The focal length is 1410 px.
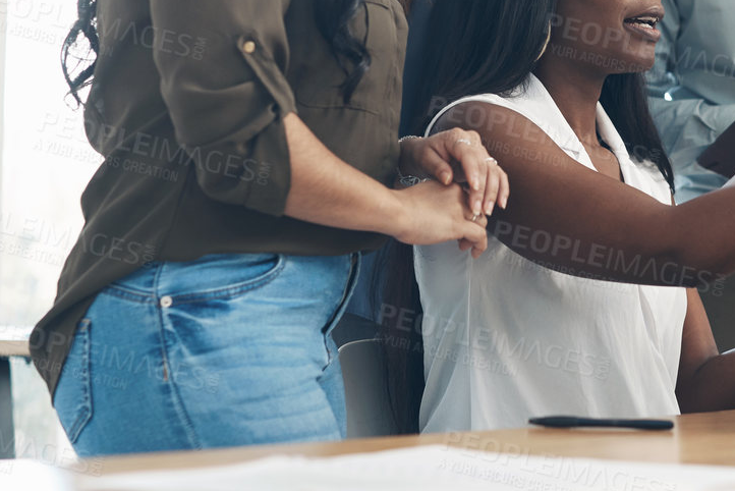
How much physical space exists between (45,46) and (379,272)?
156cm

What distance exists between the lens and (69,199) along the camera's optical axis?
10.8ft

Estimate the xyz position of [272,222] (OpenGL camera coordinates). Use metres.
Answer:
(-0.09, 0.02, -1.45)

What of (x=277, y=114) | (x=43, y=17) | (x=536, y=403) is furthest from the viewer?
(x=43, y=17)

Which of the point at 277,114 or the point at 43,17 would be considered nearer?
the point at 277,114

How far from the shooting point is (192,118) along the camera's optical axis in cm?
136

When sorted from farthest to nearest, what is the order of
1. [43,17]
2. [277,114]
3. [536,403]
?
1. [43,17]
2. [536,403]
3. [277,114]

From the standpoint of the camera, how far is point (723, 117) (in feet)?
7.54

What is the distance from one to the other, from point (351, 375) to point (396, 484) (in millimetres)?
1109

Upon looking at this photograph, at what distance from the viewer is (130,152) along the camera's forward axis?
147cm

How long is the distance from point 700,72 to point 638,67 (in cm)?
61

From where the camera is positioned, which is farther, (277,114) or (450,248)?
(450,248)

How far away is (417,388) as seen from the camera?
1.89 metres

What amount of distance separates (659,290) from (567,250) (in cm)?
18

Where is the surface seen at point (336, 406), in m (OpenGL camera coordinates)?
(-0.03, -0.17, -1.50)

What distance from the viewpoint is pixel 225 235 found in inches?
55.9

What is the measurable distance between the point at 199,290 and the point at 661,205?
528 millimetres

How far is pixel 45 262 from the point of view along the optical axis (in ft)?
10.8

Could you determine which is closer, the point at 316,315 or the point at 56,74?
the point at 316,315

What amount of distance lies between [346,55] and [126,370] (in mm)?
398

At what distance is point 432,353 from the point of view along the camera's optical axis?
174cm

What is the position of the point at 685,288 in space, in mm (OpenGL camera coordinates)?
(407, -57, -1778)

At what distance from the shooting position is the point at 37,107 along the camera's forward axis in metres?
3.24
